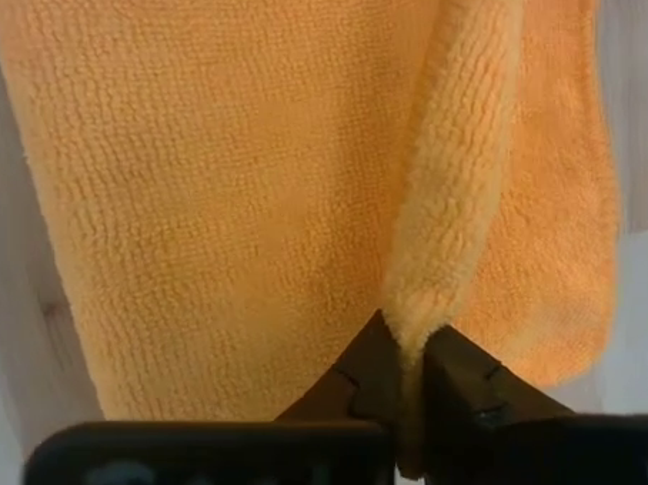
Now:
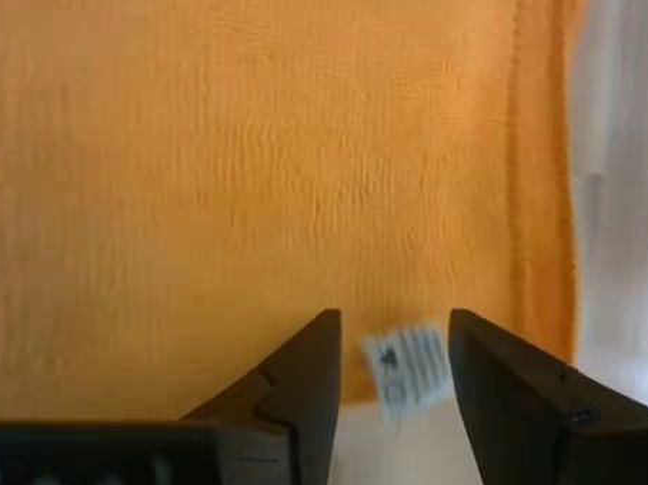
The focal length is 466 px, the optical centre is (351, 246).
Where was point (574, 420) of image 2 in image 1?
on the gripper
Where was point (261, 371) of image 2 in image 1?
on the gripper
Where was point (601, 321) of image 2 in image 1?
out of view
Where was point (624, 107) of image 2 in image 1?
out of view
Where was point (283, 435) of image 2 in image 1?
on the gripper
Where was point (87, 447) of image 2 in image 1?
on the gripper
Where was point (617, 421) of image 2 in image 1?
on the gripper
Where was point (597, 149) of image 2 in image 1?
out of view
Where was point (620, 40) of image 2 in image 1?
out of view
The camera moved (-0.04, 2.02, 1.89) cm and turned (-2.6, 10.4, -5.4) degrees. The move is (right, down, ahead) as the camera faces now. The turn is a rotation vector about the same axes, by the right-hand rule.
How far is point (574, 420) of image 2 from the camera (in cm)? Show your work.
Match in image 1: it moves with the camera, so can't triangulate
Depth by eye ≈ 5.9 cm
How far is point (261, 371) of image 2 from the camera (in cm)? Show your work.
Match in image 1: it moves with the camera, so can't triangulate
Depth by eye ≈ 7.3 cm
